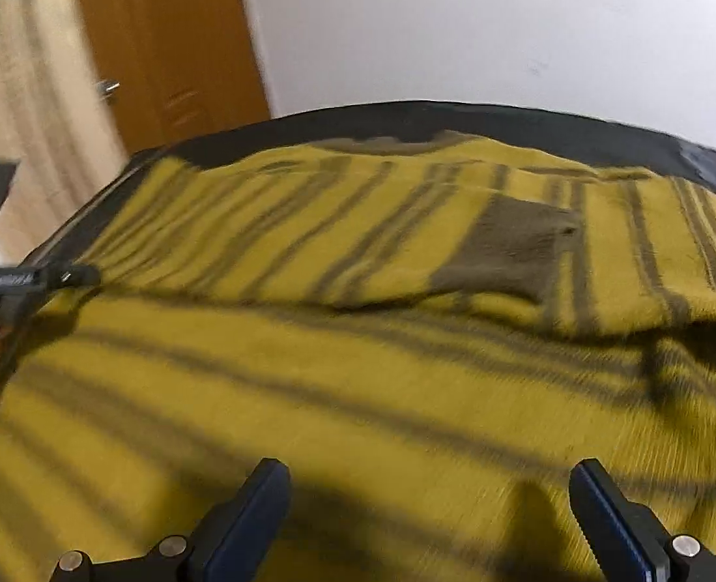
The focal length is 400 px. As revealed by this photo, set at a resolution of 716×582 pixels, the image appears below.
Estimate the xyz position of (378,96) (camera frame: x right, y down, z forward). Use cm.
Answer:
(6.0, -87.3, 166.6)

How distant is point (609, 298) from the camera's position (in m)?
0.158

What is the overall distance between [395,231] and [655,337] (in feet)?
0.489

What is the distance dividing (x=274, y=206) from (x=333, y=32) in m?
1.640

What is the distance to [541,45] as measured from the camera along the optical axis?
1.227 m

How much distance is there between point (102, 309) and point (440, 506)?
11.16 inches

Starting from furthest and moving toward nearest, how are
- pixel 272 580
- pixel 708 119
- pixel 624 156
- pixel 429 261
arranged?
1. pixel 708 119
2. pixel 624 156
3. pixel 429 261
4. pixel 272 580

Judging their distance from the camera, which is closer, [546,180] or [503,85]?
[546,180]

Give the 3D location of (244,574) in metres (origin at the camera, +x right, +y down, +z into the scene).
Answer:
(-0.029, 0.062, 0.072)

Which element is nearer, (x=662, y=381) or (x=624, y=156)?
(x=662, y=381)

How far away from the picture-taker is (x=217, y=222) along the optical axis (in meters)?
0.292

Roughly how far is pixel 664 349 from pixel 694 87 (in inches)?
63.63

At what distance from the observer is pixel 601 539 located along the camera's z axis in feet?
0.228

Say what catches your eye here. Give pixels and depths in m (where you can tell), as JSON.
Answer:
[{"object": "wooden door", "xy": [161, 17]}, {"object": "dark olive chest pocket", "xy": [514, 252], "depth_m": 0.198}]

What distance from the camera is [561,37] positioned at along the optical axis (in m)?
1.165

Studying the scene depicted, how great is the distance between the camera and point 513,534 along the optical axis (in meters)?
0.108

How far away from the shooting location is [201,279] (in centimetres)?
25.0

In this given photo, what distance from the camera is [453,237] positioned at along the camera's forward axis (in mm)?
216
